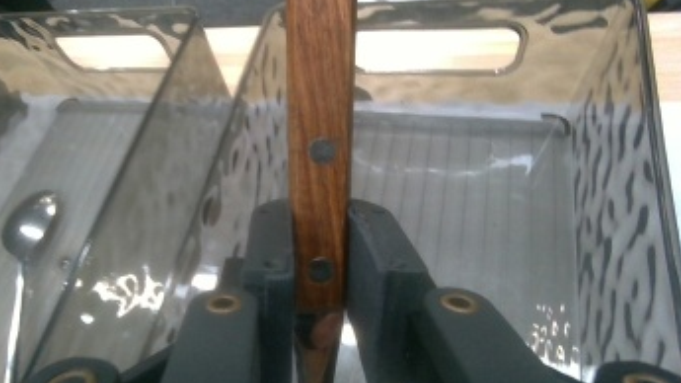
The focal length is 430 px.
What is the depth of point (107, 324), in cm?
18.2
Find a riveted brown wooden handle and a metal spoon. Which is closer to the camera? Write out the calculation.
Riveted brown wooden handle: pixel (334, 22), depth ≈ 7.7 cm
Metal spoon: pixel (28, 226), depth ≈ 27.6 cm
Compare the depths: 7.7 < 27.6
Closer to the camera: riveted brown wooden handle
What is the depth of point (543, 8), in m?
0.18
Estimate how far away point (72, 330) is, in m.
0.16
